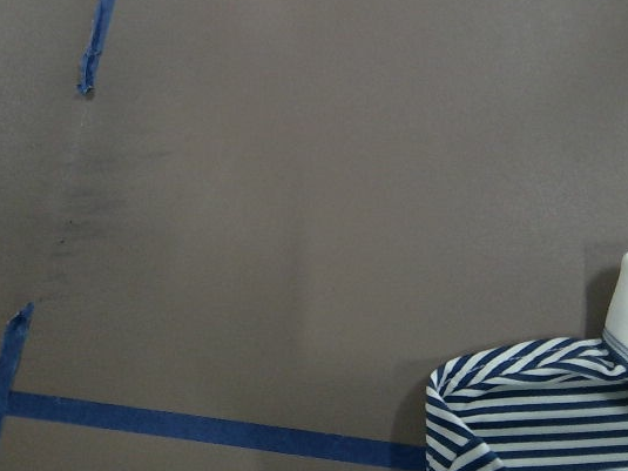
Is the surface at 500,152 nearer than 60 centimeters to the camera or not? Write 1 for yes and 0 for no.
1
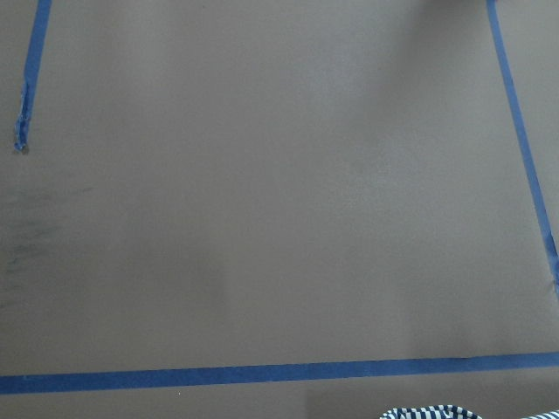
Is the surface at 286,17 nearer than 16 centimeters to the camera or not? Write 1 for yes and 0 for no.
0
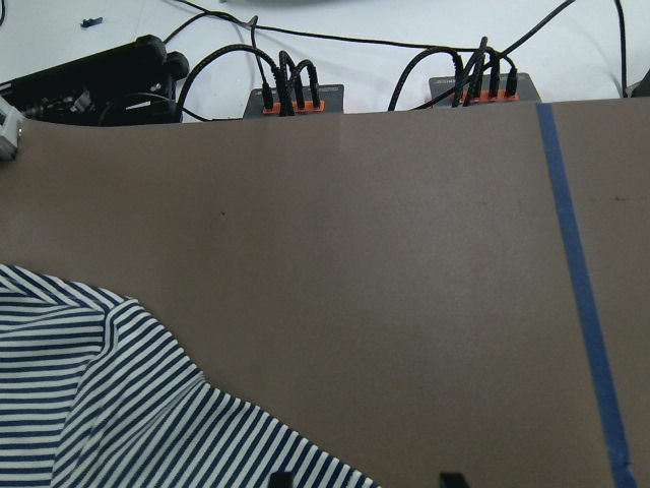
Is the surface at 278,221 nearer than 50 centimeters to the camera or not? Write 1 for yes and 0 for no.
1
